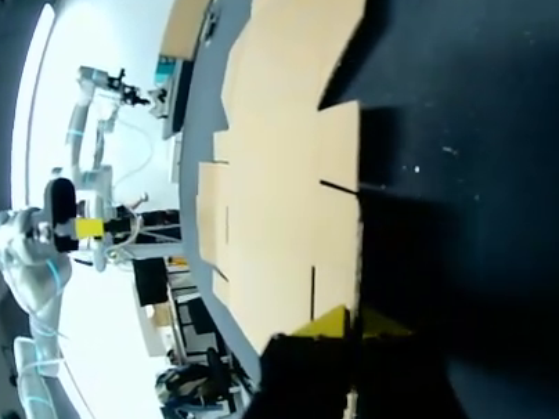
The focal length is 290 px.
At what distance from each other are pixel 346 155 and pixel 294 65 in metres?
0.095

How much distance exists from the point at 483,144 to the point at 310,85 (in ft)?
0.377

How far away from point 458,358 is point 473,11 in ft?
0.442

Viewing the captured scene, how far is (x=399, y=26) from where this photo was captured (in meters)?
0.106

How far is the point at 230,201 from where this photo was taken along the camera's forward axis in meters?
0.305

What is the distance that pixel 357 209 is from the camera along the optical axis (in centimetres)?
12.5

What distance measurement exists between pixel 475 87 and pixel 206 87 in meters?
0.509

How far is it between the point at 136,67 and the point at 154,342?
10.341ft

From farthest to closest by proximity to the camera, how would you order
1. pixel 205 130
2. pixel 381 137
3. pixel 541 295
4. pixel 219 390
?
pixel 219 390
pixel 205 130
pixel 381 137
pixel 541 295

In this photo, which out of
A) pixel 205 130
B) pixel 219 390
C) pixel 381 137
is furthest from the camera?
pixel 219 390

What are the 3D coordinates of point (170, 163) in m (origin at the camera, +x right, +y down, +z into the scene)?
(-1.149, -0.448, 2.848)

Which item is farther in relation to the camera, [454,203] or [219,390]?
[219,390]

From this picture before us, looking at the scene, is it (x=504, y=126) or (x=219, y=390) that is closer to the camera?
(x=504, y=126)

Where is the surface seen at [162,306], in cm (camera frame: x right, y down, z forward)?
(-127.4, 99.6, 276.8)

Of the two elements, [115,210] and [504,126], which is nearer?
[504,126]

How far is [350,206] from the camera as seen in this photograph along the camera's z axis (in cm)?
12.9

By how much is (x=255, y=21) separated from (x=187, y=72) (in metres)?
1.090

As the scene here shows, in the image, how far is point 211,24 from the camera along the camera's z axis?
1.770 ft

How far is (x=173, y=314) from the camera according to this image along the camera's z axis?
173.1 cm

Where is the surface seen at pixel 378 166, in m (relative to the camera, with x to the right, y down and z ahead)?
(0.043, -0.019, 0.122)

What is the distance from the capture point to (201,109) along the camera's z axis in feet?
1.729

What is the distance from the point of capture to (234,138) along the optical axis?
29.8 centimetres

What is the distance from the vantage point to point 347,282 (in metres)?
0.131
